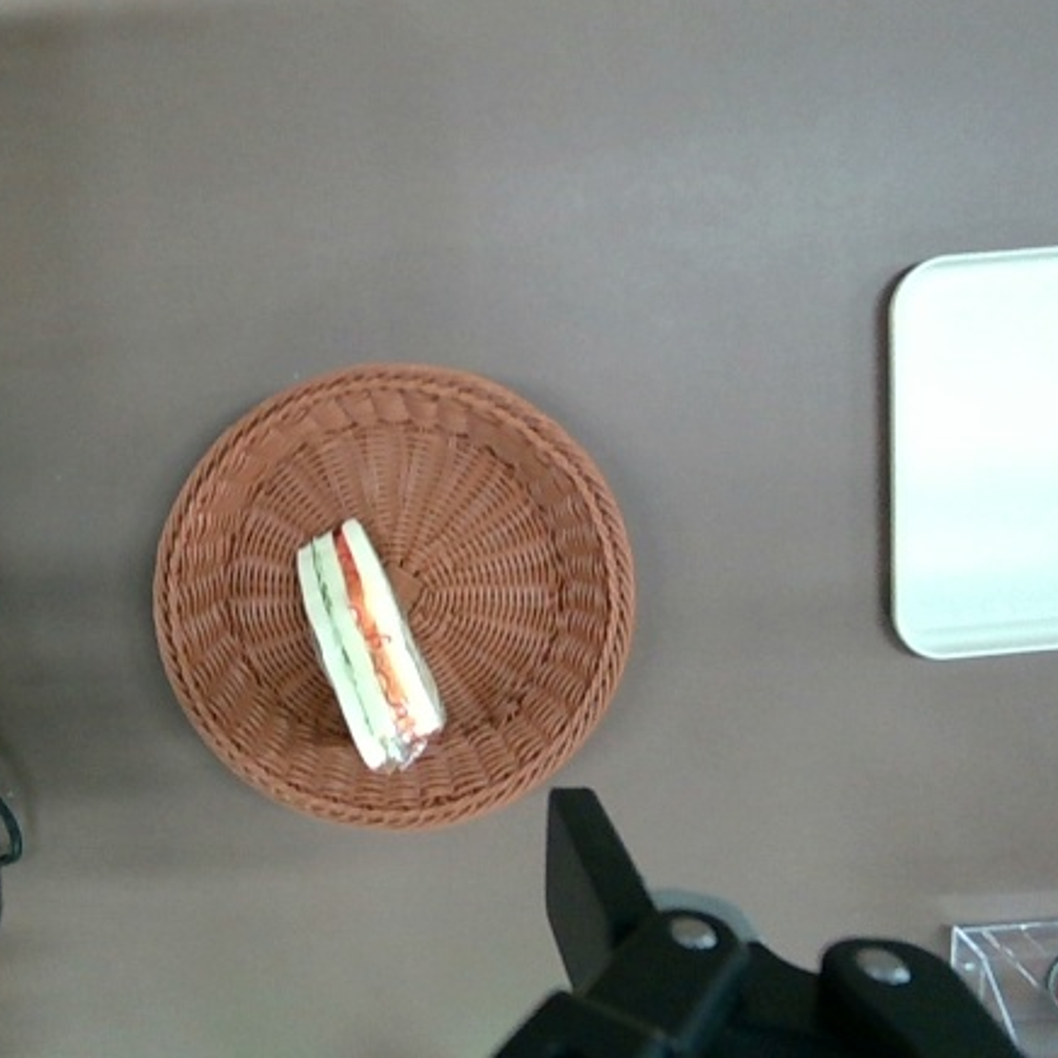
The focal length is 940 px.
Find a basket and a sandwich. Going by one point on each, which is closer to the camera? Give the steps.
Basket: pixel (513, 503), depth ≈ 61.0 cm
Sandwich: pixel (372, 649), depth ≈ 53.7 cm
Depths: 53.7 < 61.0
Answer: sandwich
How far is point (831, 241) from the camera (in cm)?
59.5
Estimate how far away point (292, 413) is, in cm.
57.0
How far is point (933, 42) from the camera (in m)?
0.577
